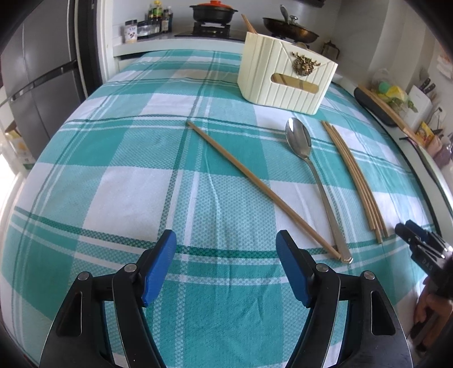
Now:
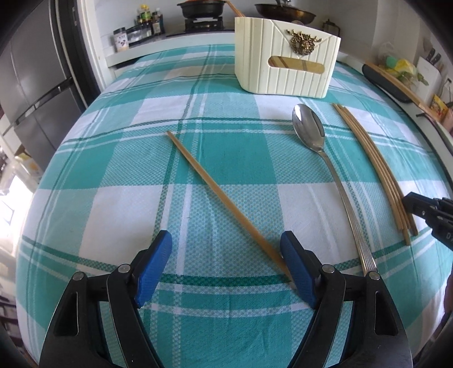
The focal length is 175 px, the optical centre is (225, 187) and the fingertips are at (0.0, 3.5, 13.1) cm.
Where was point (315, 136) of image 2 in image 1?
[303, 146]
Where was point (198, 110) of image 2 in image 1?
[204, 111]
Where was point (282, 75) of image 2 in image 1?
[281, 91]
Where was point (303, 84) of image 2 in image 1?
[298, 101]
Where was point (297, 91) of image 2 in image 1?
[291, 106]
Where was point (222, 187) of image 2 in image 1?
[224, 177]
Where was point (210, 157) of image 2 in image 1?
[215, 152]
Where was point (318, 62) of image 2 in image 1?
[314, 83]
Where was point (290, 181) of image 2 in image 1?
[280, 178]
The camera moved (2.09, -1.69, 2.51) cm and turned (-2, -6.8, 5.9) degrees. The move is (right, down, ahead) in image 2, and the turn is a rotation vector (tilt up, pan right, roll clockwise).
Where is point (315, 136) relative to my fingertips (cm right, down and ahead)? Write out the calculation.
Match in image 1: (303, 146)
Lens distortion: too large to triangulate
Depth ≈ 16.5 cm
Right of the camera ≈ 9.8 cm
Down from the camera ≈ -5.5 cm
From the fingertips = (right, down, depth) - fingertips = (9.8, -5.5, 16.5) - (0.0, 3.5, 13.1) = (9.8, -9.0, 3.4) cm
Would closing now pinch that exact spot? no
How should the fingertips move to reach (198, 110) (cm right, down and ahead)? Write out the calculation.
Match in image 1: (204, 111)
Lens distortion: small
Without the rotation = (204, 111) rotated by (2, 6.8, -5.9) degrees = (217, 106)
Parallax in x = 217 - 198 = 19 px
Pixels from centre = 217 - 225 = -8 px
Depth = (focal length * move right - pixels from centre * move ahead) / parallax = (175 * 2.09 - (-8) * 2.51) / 19 = (365.75 - (-20.08)) / 19 = 385.83 / 19 = 20.3 cm
Right of the camera ≈ -3.3 cm
Down from the camera ≈ -9.6 cm
From the fingertips = (right, down, depth) - fingertips = (-3.3, -9.6, 20.3) - (0.0, 3.5, 13.1) = (-3.3, -13.1, 7.2) cm
Would closing now pinch that exact spot? no
